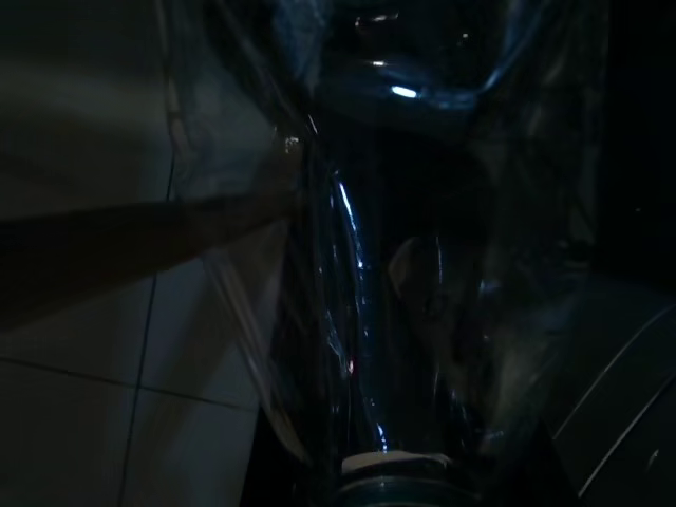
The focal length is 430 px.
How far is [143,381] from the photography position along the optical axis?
699 mm

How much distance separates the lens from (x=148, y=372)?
27.43 inches
